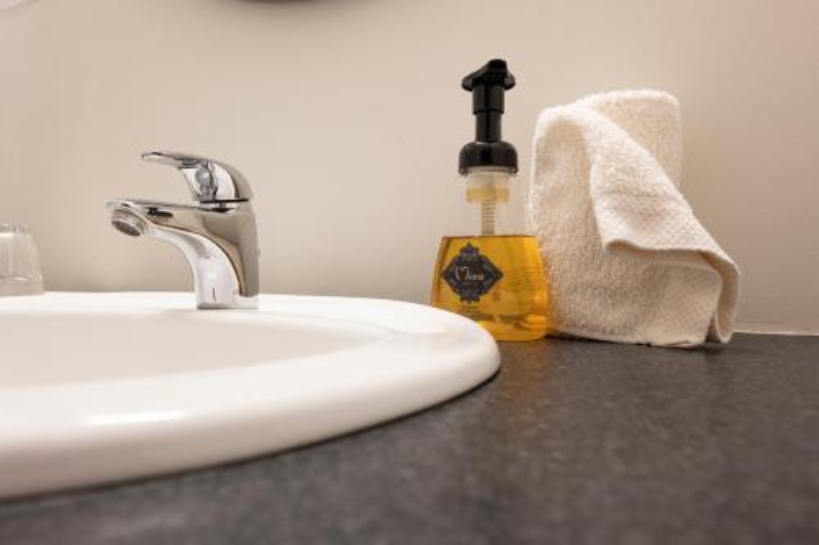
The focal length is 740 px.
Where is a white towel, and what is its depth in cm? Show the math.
Location: (626, 225)
Opposite edges: (580, 100), (669, 342)
Size in the image = √((669 − 580)² + (342 − 100)²) = 258 px
Physical size ≈ 18.2 cm
Depth = focal length × physical size ÷ size in the image = 740 × 18.2 ÷ 258 = 52.2 cm
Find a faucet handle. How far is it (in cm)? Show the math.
Location: (205, 177)
Opposite edges: (146, 153), (251, 197)
Size in the image = √((251 − 146)² + (197 − 153)²) = 114 px
Physical size ≈ 8.9 cm
Depth = focal length × physical size ÷ size in the image = 740 × 8.9 ÷ 114 = 57.8 cm
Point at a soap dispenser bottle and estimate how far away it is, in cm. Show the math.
Location: (490, 229)
Opposite edges: (484, 66), (497, 337)
Size in the image = √((497 − 484)² + (337 − 66)²) = 271 px
Physical size ≈ 19.8 cm
Depth = focal length × physical size ÷ size in the image = 740 × 19.8 ÷ 271 = 54.1 cm
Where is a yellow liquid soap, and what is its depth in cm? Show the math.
Location: (493, 283)
Opposite edges: (439, 251), (547, 316)
Size in the image = √((547 − 439)² + (316 − 251)²) = 126 px
Physical size ≈ 9.1 cm
Depth = focal length × physical size ÷ size in the image = 740 × 9.1 ÷ 126 = 53.4 cm
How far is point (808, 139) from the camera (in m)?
0.56
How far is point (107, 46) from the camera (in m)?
0.79
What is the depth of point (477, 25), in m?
0.65
